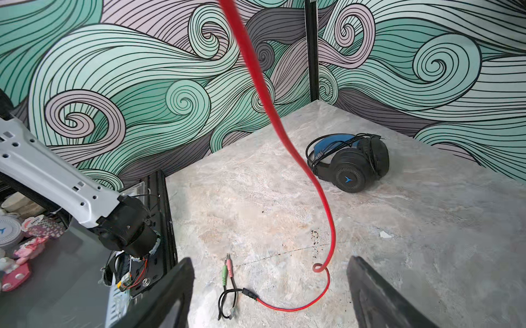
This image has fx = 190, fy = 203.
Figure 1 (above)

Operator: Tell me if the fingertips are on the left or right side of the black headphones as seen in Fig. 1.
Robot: left
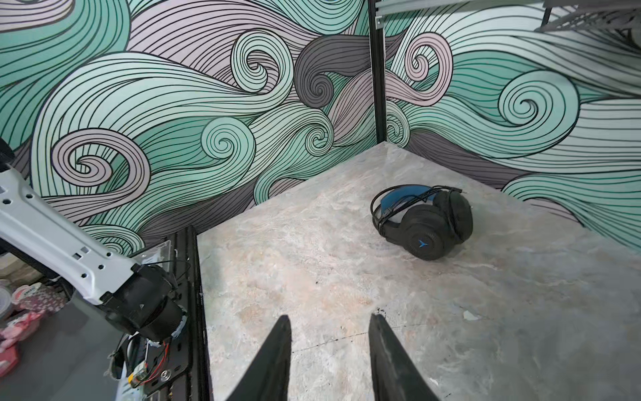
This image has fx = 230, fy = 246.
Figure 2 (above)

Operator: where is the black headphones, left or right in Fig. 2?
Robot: right
